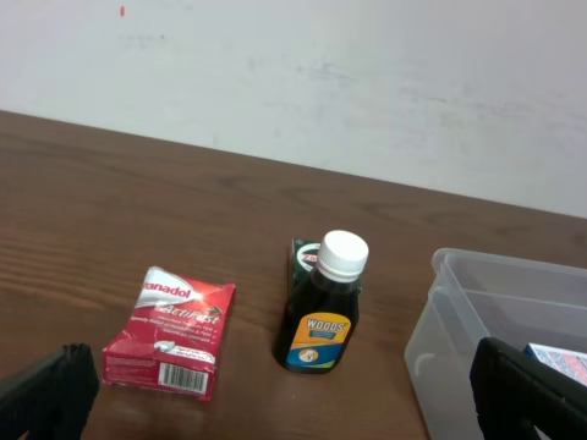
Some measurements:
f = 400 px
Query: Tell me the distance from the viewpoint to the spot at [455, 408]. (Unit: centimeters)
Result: The camera is 24.7 centimeters from the spot at [455, 408].
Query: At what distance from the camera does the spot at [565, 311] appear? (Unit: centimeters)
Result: About 33.9 centimeters from the camera.
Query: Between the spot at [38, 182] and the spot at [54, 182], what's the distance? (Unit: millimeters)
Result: Looks like 16 millimeters.
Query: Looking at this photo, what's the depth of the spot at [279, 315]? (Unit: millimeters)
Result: 341 millimeters or so.
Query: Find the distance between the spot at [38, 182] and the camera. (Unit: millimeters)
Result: Looks like 426 millimeters.
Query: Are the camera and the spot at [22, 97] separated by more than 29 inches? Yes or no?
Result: No.
